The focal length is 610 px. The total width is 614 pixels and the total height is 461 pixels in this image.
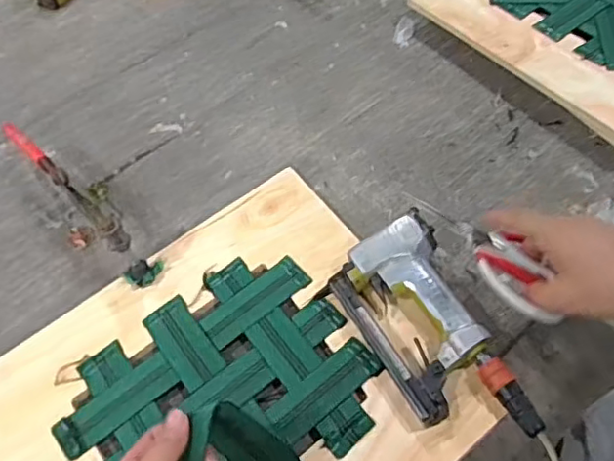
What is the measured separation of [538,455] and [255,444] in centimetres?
63.1

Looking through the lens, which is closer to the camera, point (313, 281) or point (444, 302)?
point (444, 302)

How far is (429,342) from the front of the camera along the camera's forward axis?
2.007 feet

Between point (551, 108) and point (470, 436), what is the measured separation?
427mm

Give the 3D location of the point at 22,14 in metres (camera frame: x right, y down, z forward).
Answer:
(-0.478, -0.373, 1.117)

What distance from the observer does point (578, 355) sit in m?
1.11

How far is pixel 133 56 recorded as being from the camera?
1000 millimetres

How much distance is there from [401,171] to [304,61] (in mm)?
272

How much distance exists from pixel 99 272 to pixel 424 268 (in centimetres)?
39.0

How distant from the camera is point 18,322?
75.2 centimetres

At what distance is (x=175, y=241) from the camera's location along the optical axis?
0.76m

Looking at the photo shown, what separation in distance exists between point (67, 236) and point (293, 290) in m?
0.32

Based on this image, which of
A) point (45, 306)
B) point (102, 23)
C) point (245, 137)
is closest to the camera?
point (45, 306)

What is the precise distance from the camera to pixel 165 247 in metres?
0.76

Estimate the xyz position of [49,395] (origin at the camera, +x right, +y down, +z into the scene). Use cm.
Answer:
(-25.6, 16.6, 67.6)

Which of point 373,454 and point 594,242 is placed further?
point 373,454

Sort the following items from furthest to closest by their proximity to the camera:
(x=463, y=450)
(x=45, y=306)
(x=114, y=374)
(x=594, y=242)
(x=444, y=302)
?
(x=45, y=306)
(x=114, y=374)
(x=444, y=302)
(x=463, y=450)
(x=594, y=242)

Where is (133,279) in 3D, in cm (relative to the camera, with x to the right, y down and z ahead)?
(-18.9, 5.4, 72.4)

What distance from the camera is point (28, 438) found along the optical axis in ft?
2.15

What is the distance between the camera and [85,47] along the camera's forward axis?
3.396 ft

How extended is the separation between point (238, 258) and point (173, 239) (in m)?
0.11

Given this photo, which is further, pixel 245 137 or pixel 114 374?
pixel 245 137

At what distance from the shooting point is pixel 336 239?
27.66 inches
